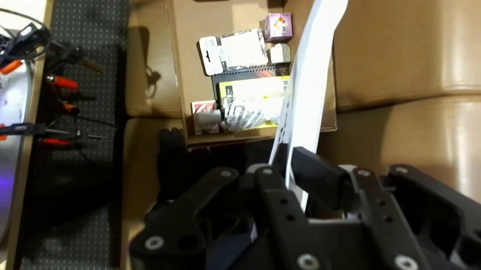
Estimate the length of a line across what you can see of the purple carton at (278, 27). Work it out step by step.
True span ≈ 7.2 cm
Edges: (264, 27), (291, 27)
Apparent span = 291 - 264 = 27 px
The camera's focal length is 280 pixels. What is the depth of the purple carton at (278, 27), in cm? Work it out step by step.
Depth = focal length · true span / apparent span = 280 · 7.2 / 27 = 74.7 cm
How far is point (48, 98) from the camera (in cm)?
123.2
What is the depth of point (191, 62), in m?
0.767
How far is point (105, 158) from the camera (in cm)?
123.4
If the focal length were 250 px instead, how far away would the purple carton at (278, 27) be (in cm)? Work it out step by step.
Depth = focal length · true span / apparent span = 250 · 7.2 / 27 = 66.7 cm
